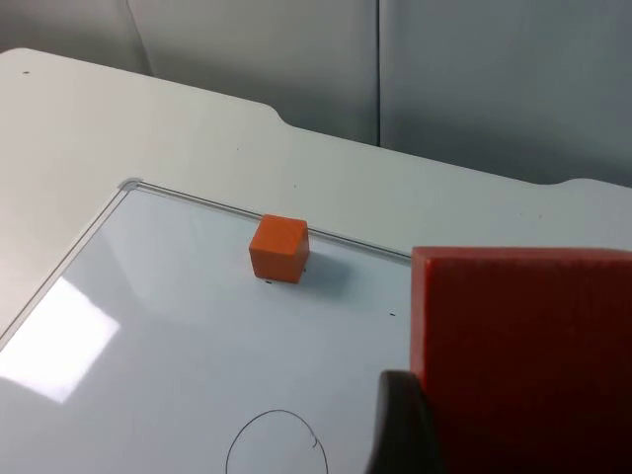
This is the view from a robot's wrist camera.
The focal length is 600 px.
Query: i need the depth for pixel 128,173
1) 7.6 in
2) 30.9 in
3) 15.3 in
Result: 2
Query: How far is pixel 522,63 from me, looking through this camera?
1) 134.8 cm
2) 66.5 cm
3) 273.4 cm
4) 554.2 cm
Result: 2
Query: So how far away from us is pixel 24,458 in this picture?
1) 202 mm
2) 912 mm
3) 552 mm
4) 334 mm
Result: 3
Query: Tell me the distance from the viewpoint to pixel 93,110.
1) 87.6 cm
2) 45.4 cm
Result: 1
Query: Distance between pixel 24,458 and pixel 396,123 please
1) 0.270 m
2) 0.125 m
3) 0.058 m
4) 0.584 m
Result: 4
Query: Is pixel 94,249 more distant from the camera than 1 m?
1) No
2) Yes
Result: 1
